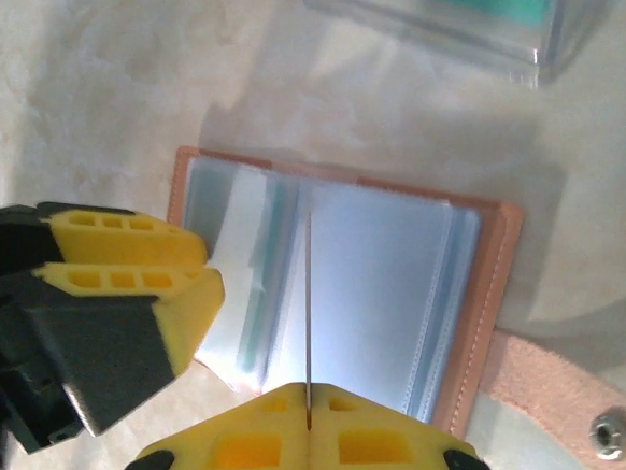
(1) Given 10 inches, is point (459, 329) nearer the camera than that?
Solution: Yep.
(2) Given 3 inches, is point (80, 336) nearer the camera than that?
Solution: Nope.
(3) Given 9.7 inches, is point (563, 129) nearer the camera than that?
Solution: Yep.
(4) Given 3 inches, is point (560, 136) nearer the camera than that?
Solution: Nope.
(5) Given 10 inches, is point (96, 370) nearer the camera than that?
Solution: Yep.
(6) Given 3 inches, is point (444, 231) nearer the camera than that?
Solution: Nope.
